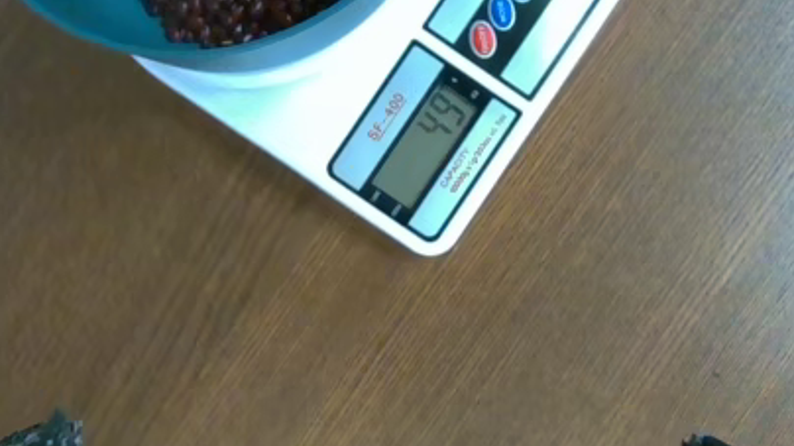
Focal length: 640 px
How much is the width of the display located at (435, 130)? around 2.0 cm
